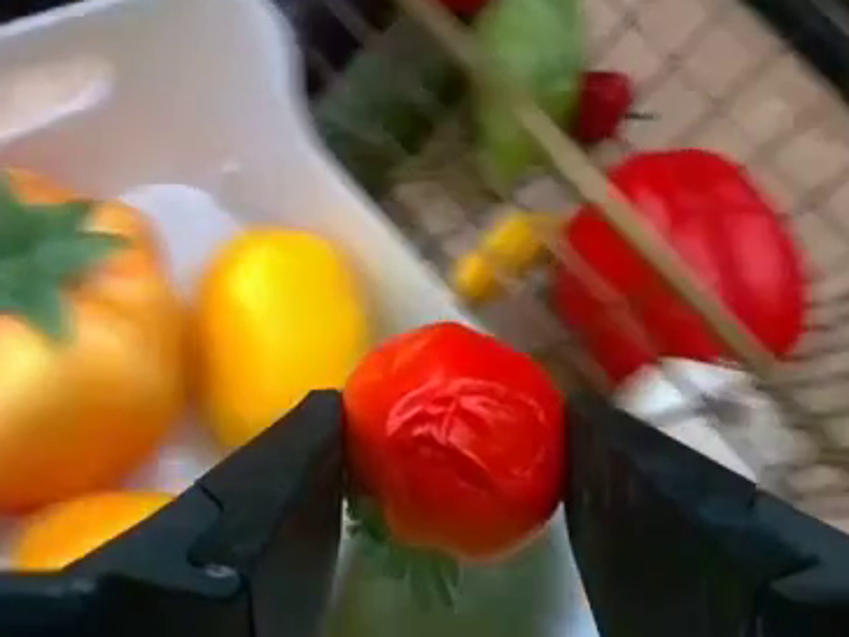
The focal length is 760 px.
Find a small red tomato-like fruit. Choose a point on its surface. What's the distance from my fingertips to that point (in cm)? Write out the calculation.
Where the fingertips would meet: pixel (459, 426), depth ≈ 11.0 cm
Small red tomato-like fruit: pixel (453, 395), depth ≈ 9.6 cm
Forward = object depth − fingertip depth = 9.6 − 11.0 = -1.4 cm
Right of the fingertips ≈ -0.2 cm
Down from the fingertips ≈ -0.6 cm
Total distance = √(forward² + right² + down²) = √((-1.4)² + (-0.2)² + (-0.6)²) = 1.5 cm
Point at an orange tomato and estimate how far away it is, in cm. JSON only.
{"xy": [12, 416], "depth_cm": 15.0}
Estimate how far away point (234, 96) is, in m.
0.218
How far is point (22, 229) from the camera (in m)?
0.164
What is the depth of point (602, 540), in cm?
8.8
